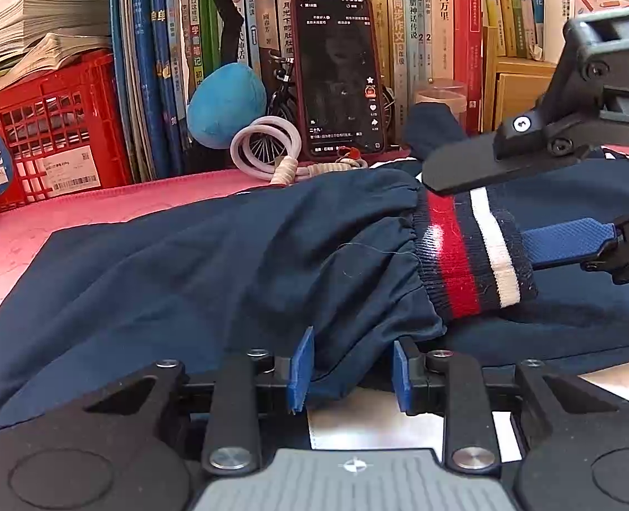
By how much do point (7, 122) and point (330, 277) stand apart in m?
0.376

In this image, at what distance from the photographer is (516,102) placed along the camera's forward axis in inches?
14.85

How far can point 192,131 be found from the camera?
1.097ft

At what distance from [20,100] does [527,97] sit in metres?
0.516

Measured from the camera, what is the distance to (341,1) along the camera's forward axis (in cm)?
33.5

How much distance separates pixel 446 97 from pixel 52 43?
0.359 metres

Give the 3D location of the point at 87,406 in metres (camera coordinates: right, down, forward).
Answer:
(-0.050, 0.033, 0.076)

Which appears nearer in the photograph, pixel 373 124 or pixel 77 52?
pixel 77 52

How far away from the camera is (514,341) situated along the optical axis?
152mm

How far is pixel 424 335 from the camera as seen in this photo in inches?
5.93

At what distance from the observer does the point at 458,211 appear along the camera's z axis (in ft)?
0.565

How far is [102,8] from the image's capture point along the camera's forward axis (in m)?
0.335

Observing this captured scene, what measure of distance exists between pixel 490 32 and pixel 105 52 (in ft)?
1.213

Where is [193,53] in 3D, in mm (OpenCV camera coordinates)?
(-114, -182, 335)

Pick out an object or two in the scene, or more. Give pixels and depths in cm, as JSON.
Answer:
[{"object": "navy blue jacket", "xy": [179, 277], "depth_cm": 18.1}, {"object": "pink-covered bench", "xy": [24, 233], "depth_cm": 31.9}, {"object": "dark phone", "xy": [339, 72], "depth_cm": 34.6}, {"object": "red plastic crate", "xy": [24, 138], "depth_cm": 32.7}]

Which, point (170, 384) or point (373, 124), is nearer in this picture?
point (170, 384)

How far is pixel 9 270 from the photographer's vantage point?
0.269m

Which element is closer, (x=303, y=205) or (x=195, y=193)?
(x=303, y=205)
